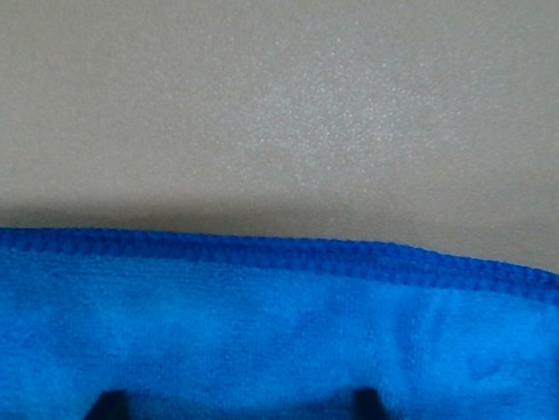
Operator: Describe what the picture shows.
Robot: A blue cloth with a stitched edge lies on a plain greyish-beige surface, with two dark gripper tips at the bottom of the view.
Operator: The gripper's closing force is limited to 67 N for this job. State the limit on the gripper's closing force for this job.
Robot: 67 N
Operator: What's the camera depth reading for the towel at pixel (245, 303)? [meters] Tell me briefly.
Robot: Somewhere near 0.141 metres.
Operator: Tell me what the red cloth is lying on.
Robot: The cloth is blue, not red; it's on a greyish-beige surface.
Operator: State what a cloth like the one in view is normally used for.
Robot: It is normally used for wiping, cleaning or drying things.
